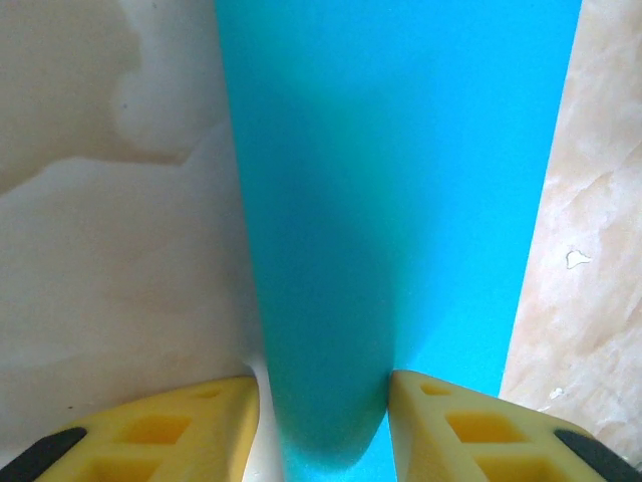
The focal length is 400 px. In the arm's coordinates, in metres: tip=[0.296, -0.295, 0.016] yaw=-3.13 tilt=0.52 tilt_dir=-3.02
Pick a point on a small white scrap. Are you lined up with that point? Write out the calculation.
Small white scrap: at (576, 258)
Where the gripper would land: (316, 386)
Gap right in the image ≈ 0.105 m
Gap up in the image ≈ 0.010 m
Image right, in the arm's axes = (cos(yaw), sin(yaw)) = (cos(-3.13), sin(-3.13)) = (-1.000, -0.012)
Image up, in the arm's axes = (-sin(yaw), cos(yaw)) = (0.012, -1.000)
Move = gap right · image right + gap up · image up = 0.105 · (-1.000, -0.012) + 0.010 · (0.012, -1.000) = (-0.105, -0.011) m
New position = tip + move = (0.296, -0.295) + (-0.105, -0.011) = (0.191, -0.306) m
Distance to move = √((-0.105)² + (-0.011)²) = 0.106 m
Lined up (within 0.02 m)? 0.106 ≥ 0.02, so no
